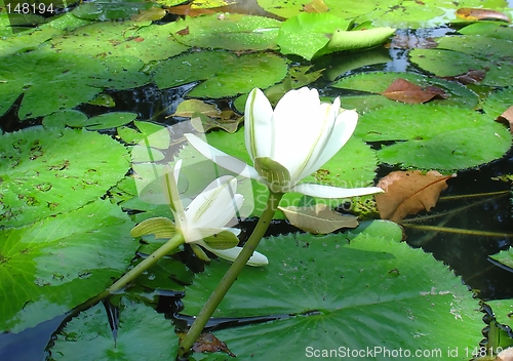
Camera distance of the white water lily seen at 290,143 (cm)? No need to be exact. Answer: About 49 cm.
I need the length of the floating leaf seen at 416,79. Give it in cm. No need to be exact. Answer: around 18 cm
